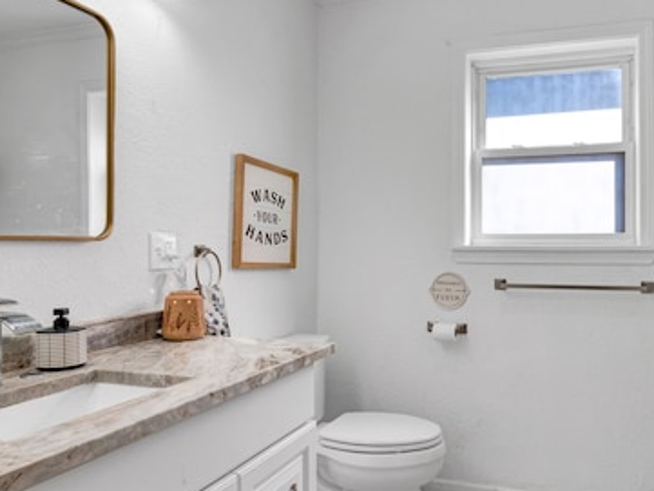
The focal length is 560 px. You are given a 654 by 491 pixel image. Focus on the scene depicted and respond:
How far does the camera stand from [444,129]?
2513 millimetres

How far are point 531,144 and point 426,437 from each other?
1376mm

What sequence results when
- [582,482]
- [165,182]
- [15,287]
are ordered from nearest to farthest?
[15,287] < [165,182] < [582,482]

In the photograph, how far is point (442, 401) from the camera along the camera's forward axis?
251cm

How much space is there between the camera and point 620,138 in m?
2.27

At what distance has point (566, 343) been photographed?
2.27 meters

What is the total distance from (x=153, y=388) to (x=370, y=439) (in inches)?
38.0

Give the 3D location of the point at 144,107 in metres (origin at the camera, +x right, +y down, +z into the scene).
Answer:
(-0.53, -0.41, 1.79)

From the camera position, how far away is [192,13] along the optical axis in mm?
1980

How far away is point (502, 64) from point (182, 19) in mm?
1386

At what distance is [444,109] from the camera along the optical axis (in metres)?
2.51

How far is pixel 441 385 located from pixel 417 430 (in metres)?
0.45

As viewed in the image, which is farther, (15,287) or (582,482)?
(582,482)

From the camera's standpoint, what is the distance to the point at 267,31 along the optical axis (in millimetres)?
2398

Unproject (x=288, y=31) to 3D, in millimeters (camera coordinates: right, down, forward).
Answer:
(-152, -945, 2550)

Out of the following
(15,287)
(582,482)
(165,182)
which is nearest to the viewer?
(15,287)

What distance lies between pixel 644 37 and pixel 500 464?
75.6 inches

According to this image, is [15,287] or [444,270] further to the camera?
[444,270]

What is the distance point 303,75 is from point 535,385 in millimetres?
1757

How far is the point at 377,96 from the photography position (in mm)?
2659

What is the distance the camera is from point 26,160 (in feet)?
4.82

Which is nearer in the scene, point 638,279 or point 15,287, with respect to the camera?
point 15,287

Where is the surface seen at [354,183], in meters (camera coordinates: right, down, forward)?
(0.14, -0.29, 2.71)
